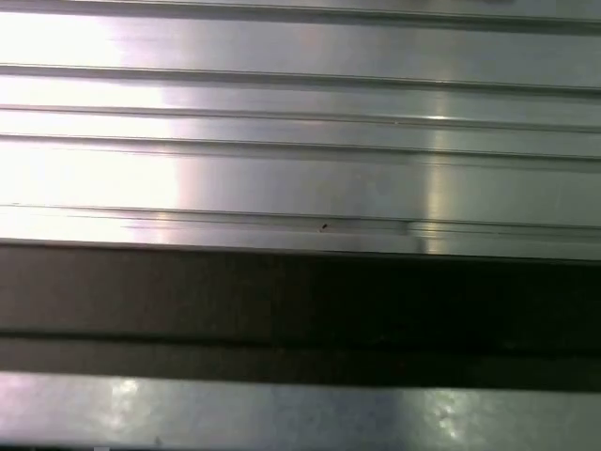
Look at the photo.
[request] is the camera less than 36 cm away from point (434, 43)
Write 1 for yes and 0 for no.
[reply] 1
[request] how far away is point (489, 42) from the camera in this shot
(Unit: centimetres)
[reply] 20.4 cm
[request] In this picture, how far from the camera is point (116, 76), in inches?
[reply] 8.1 in
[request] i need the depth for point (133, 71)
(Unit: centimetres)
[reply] 20.4 cm
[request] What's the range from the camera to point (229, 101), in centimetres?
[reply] 20.6 cm
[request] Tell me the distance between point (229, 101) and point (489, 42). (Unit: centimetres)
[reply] 14.8 cm
